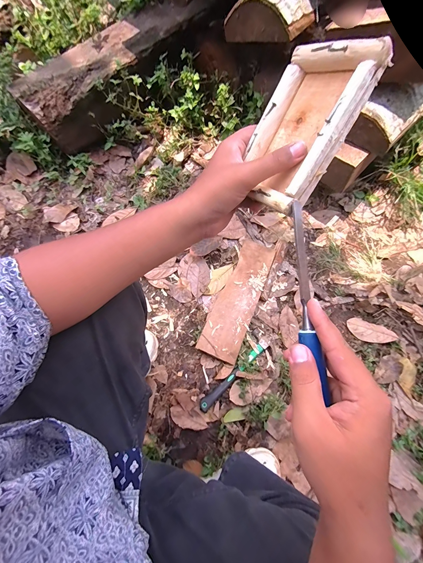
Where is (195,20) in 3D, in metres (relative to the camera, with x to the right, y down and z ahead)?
(-0.055, -0.913, 0.883)

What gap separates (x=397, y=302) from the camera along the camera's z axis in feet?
2.517

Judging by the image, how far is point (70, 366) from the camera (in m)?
0.313

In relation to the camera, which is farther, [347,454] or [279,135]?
[279,135]

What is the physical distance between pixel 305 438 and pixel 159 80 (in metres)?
1.094

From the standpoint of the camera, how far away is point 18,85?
0.802 m

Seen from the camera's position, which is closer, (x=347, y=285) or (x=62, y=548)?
(x=62, y=548)

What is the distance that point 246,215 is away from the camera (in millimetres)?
882

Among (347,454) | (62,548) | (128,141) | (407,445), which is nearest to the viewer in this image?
(347,454)

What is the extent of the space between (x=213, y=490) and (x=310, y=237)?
2.596 feet

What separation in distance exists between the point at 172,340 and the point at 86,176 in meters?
0.655

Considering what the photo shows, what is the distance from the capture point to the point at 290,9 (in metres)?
0.615

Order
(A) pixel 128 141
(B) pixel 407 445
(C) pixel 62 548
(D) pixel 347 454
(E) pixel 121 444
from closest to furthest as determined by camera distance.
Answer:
1. (D) pixel 347 454
2. (C) pixel 62 548
3. (E) pixel 121 444
4. (B) pixel 407 445
5. (A) pixel 128 141

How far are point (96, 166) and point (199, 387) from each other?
842mm

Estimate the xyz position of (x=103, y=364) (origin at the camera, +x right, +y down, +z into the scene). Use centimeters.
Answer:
(-14.3, 11.1, 33.6)

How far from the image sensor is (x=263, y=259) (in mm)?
824

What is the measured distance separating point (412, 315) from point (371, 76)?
75.6cm

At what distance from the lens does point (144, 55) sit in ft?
2.744

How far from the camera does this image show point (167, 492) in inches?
14.89

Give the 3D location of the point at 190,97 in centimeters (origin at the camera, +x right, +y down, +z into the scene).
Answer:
(-7.4, -63.7, 87.0)

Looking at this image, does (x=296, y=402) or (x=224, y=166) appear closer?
(x=296, y=402)

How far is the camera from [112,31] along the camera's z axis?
871 millimetres

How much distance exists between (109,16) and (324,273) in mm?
1218
